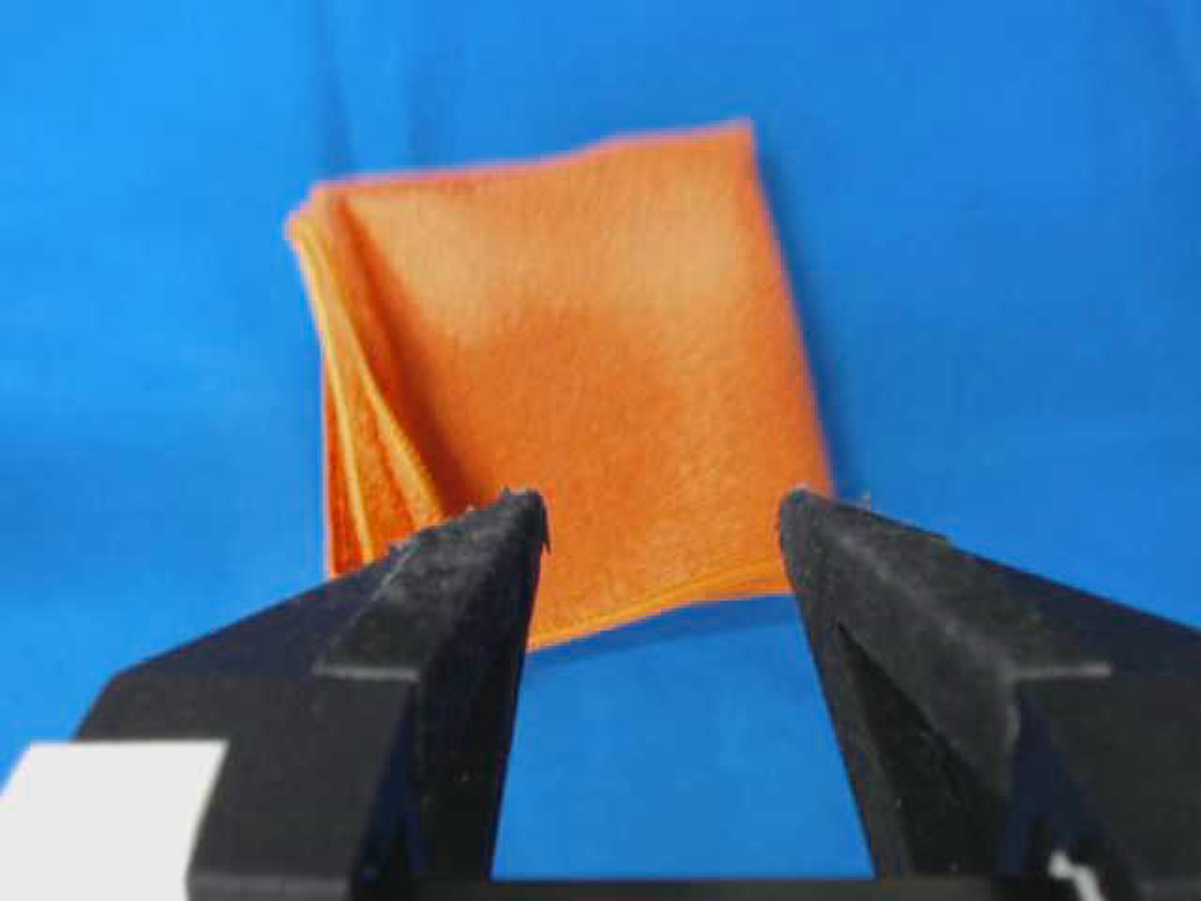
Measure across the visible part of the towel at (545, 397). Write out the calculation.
True size: about 14.4 cm
Endpoints: (326, 430), (806, 358)
Apparent size = sqrt((806 - 326)^2 + (430 - 358)^2) = 485 px
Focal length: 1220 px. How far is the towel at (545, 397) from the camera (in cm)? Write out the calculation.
Distance from the camera = focal length * true size / apparent size = 1220 * 14.4 / 485 = 36.2 cm
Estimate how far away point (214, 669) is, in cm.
8.8
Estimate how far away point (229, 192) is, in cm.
40.3
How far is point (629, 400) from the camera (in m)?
0.360
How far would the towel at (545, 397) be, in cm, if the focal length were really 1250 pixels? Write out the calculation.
Distance from the camera = focal length * true size / apparent size = 1250 * 14.4 / 485 = 37.1 cm
